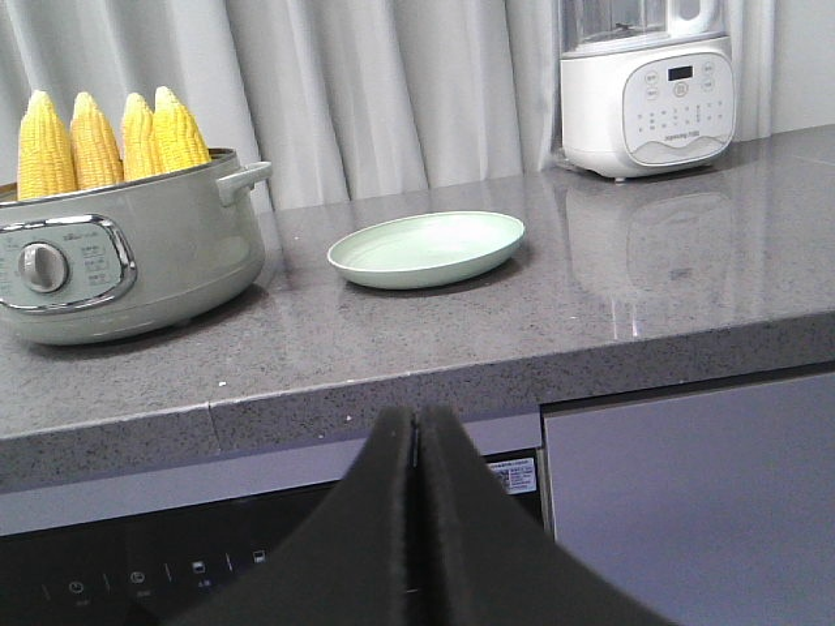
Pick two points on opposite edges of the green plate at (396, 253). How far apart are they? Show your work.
True size ≈ 19.7 cm
Edges: (329, 261), (520, 240)
Apparent size = √((520 − 329)² + (261 − 240)²) = 192 px
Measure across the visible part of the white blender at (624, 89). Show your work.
True size ≈ 22.8 cm
Edges: (561, 89), (733, 89)
Apparent size = 733 − 561 = 172 px
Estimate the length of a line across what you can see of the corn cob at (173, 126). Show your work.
True size ≈ 4.1 cm
Edges: (154, 132), (194, 121)
Apparent size = √((194 − 154)² + (132 − 121)²) = 41 px
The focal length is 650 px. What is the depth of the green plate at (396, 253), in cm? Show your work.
Distance from the camera = focal length × true size ÷ apparent size = 650 × 19.7 ÷ 192 = 66.7 cm
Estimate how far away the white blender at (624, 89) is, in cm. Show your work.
Distance from the camera = focal length × true size ÷ apparent size = 650 × 22.8 ÷ 172 = 86.2 cm
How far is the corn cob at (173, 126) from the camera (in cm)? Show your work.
Distance from the camera = focal length × true size ÷ apparent size = 650 × 4.1 ÷ 41 = 65.0 cm
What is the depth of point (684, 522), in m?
0.513
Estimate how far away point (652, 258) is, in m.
0.586
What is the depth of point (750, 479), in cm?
50.1
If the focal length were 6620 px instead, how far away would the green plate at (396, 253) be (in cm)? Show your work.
Distance from the camera = focal length × true size ÷ apparent size = 6620 × 19.7 ÷ 192 = 679.2 cm
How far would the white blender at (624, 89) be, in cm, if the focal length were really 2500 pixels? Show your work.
Distance from the camera = focal length × true size ÷ apparent size = 2500 × 22.8 ÷ 172 = 331.4 cm
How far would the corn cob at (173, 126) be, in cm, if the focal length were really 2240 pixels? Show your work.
Distance from the camera = focal length × true size ÷ apparent size = 2240 × 4.1 ÷ 41 = 224.0 cm
